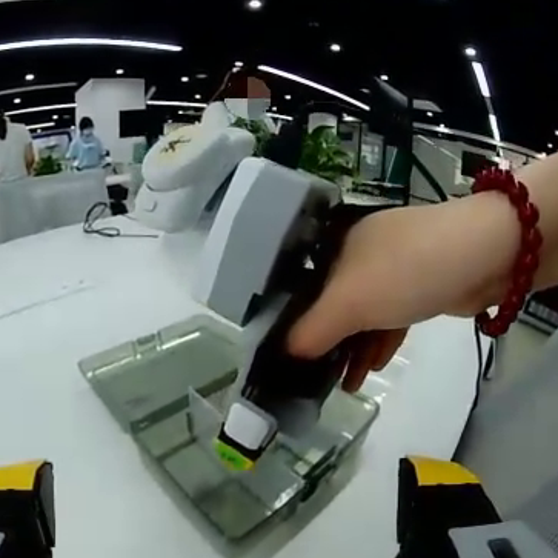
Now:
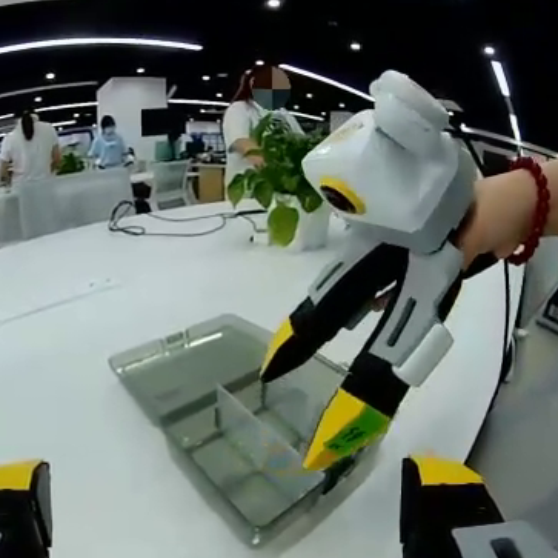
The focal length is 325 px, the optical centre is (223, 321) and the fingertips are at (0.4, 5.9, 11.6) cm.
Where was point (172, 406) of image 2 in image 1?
[143, 412]
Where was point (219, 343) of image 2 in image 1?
[193, 344]
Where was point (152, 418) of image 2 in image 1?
[123, 425]
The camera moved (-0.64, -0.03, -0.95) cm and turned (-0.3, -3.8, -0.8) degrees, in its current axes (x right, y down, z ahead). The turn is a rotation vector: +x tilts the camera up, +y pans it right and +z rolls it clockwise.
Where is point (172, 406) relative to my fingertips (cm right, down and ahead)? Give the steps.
In image 1: (143, 412)
Lens distortion: small
Corrected for the turn = (143, 412) rotated by (0.3, 3.8, 0.8) degrees = (164, 408)
Disparity in x = 164 − 172 = -8 px, too small to triangulate
Depth by eye ≈ 26.7 cm
Right of the camera ≈ -4.3 cm
Down from the camera ≈ 7.2 cm
From the fingertips = (right, down, depth) − fingertips = (-4.3, 7.2, 26.7) − (0.4, 5.9, 11.6) = (-4.7, 1.3, 15.1) cm
Would closing now pinch that exact spot? no
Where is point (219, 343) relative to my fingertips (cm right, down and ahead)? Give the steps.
In image 1: (193, 344)
Lens distortion: small
Corrected for the turn = (193, 344) rotated by (0.3, 3.8, 0.8) degrees = (214, 342)
Disparity in x = 214 − 219 = -5 px, too small to triangulate
Depth by eye ≈ 35.6 cm
Right of the camera = (x − centre x) × depth / focal length = (219 − 223) × 35.6 / 325 = -0.4 cm
Down from the camera = (y − centre y) × depth / focal length = (343 − 321) × 35.6 / 325 = 2.4 cm
From the fingertips = (right, down, depth) − fingertips = (-0.4, 2.4, 35.6) − (0.4, 5.9, 11.6) = (-0.8, -3.5, 24.0) cm
Would closing now pinch that exact spot? no
